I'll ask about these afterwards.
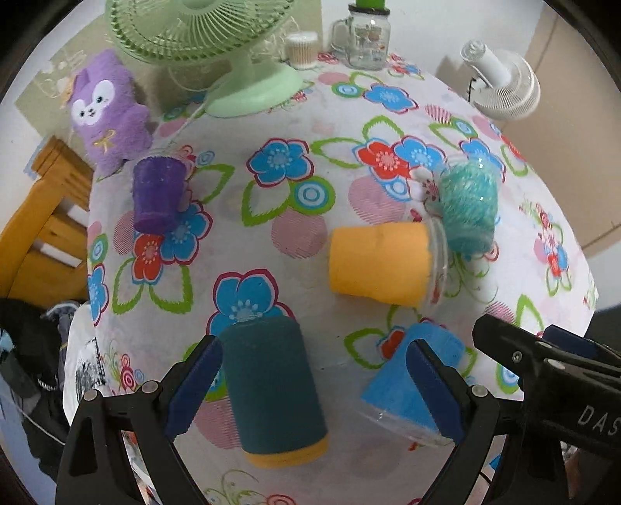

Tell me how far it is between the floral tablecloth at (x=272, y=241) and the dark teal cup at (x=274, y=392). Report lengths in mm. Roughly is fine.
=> about 139 millimetres
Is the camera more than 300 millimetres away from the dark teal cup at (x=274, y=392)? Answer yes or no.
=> no
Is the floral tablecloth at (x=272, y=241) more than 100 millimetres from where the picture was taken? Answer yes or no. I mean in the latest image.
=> yes
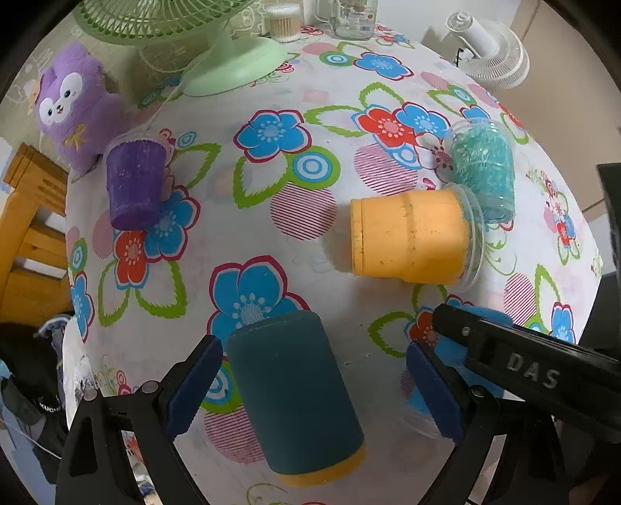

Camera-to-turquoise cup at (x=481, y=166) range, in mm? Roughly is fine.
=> about 145 millimetres
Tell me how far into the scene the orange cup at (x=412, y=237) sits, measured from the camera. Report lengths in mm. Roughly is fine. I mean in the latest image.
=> about 127 millimetres
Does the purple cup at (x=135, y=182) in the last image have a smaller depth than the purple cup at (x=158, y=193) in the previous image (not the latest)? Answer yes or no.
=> yes
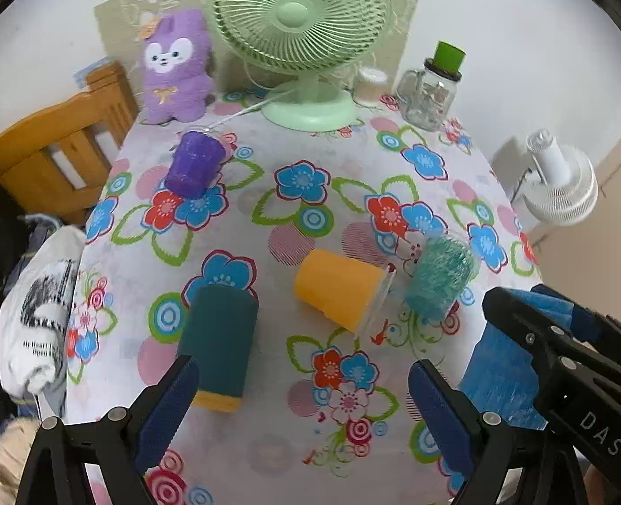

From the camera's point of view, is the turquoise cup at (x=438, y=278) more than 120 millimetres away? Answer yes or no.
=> yes
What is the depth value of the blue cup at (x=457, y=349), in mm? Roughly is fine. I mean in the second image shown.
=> about 114 millimetres
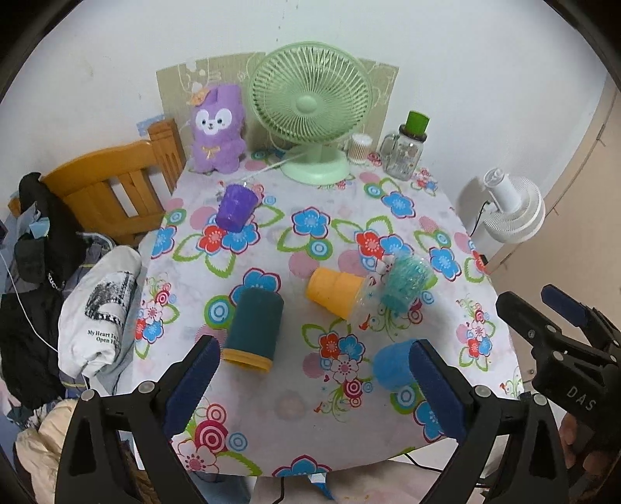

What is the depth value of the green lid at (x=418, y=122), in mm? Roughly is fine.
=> about 440 millimetres
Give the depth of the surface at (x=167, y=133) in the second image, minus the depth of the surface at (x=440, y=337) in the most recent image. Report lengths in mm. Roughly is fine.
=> -129 millimetres
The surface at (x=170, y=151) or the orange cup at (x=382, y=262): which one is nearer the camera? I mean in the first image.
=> the orange cup at (x=382, y=262)
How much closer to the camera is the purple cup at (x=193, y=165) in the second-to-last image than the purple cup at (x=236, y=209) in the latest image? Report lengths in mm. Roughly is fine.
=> 102 millimetres
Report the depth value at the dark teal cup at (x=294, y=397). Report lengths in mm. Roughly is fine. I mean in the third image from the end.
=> about 117 millimetres
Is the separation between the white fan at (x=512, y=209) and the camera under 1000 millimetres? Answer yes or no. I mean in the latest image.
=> yes
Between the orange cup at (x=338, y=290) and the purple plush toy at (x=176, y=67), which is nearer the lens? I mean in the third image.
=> the orange cup
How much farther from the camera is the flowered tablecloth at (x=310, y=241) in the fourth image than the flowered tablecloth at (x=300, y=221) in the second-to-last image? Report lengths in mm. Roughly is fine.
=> 107 millimetres
